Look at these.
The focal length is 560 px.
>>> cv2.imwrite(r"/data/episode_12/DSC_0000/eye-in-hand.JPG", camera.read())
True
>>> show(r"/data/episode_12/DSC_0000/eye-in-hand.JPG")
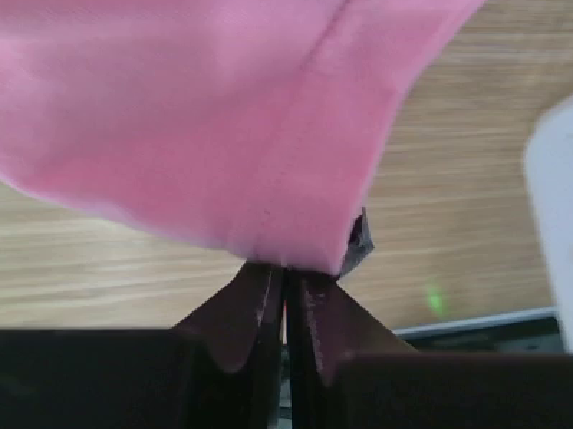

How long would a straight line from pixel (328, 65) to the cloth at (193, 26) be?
about 3.4 centimeters
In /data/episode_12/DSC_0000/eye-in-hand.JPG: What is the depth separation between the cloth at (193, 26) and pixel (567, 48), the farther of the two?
about 3.4 centimeters
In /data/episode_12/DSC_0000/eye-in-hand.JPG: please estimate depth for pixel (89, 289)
about 19.9 centimeters
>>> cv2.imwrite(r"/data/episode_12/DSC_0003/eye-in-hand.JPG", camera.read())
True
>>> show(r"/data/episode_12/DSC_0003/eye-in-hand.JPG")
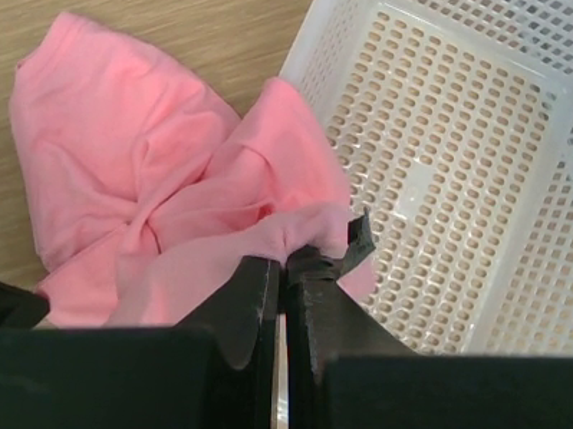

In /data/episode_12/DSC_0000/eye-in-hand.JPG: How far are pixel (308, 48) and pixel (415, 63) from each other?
about 2.7 centimeters
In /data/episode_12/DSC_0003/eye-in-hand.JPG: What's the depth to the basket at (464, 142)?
about 46.2 centimeters
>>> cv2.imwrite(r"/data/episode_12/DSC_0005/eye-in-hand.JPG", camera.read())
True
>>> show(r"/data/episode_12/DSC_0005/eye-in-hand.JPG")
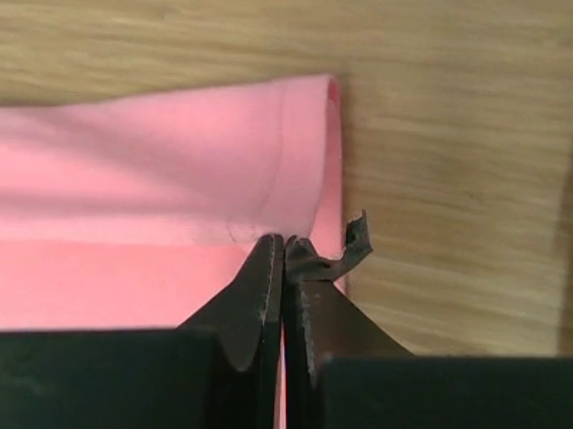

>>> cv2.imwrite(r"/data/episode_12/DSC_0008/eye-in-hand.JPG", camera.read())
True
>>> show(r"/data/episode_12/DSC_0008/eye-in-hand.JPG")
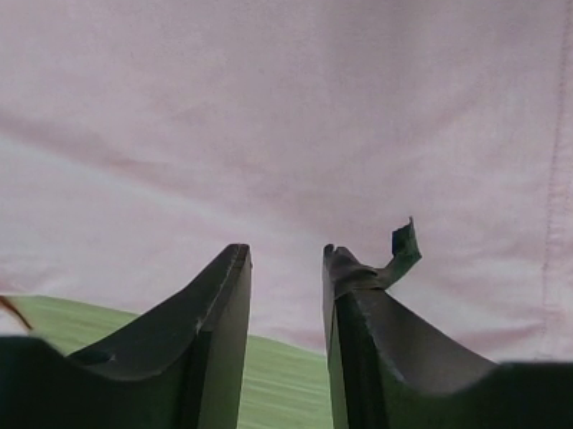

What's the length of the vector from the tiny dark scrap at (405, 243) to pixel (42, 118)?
about 18.6 centimeters
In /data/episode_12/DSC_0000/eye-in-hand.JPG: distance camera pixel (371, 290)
about 24.6 centimeters
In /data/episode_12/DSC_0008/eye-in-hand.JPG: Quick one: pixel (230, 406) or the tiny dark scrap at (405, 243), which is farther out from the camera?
the tiny dark scrap at (405, 243)
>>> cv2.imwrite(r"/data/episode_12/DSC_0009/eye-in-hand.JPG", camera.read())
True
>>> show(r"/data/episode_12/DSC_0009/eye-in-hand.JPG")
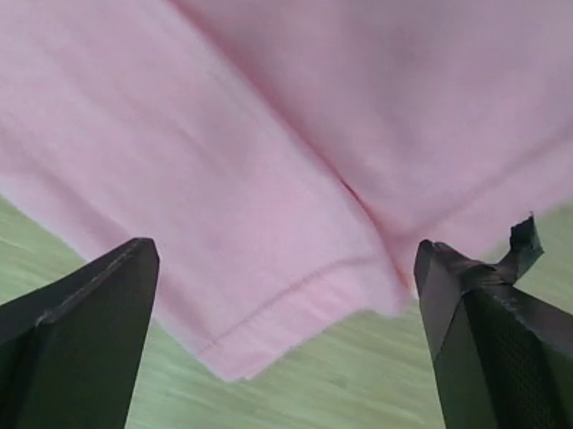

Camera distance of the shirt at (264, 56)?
about 19.8 centimeters
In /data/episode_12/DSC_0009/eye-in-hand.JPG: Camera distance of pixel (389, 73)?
about 19.5 centimeters
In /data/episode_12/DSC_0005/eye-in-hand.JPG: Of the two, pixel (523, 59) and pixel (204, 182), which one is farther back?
pixel (204, 182)
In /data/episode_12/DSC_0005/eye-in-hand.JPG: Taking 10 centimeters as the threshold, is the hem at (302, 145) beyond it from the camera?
yes
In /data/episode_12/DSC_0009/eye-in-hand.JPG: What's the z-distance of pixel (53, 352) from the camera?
about 9.0 centimeters
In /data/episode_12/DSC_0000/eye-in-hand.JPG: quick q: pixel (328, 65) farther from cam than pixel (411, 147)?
no
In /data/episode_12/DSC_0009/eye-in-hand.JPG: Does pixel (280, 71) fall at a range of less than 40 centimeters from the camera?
yes
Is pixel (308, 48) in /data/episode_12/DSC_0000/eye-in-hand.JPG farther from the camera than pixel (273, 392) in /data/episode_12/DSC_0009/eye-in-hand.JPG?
no
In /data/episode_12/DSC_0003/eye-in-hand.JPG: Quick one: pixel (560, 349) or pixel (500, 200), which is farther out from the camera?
pixel (500, 200)
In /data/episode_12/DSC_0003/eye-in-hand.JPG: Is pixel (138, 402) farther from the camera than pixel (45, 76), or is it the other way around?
pixel (45, 76)
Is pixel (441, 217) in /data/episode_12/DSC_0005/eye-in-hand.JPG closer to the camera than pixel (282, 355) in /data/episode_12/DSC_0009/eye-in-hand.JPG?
yes
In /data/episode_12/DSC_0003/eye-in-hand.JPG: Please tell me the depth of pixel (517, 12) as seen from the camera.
about 41.2 centimeters
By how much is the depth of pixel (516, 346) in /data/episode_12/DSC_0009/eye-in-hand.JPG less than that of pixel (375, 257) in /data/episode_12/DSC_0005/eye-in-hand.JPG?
11.5 centimeters
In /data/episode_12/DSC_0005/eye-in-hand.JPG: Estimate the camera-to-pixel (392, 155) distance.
about 20.1 centimeters
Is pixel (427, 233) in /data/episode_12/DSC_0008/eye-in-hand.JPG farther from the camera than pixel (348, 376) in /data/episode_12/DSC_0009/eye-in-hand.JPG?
no
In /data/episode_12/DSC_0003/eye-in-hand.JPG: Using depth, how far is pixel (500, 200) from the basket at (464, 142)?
about 5.7 centimeters
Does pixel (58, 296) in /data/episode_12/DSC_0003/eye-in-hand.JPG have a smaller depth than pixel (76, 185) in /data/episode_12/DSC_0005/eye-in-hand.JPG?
no
